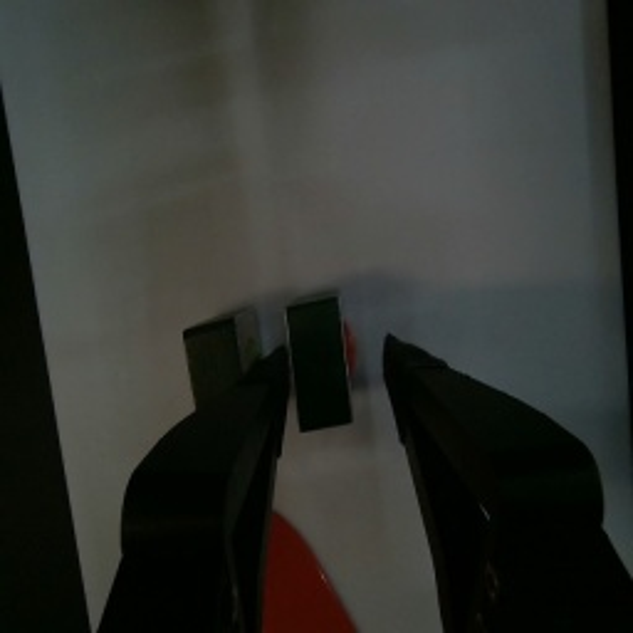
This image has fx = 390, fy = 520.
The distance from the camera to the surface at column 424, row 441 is 11.8cm.
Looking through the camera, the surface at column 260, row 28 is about 16.9cm away.
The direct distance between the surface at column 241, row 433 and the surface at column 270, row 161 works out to 11.3cm.
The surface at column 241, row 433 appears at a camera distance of 8.6cm.
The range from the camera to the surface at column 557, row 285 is 17.0cm.
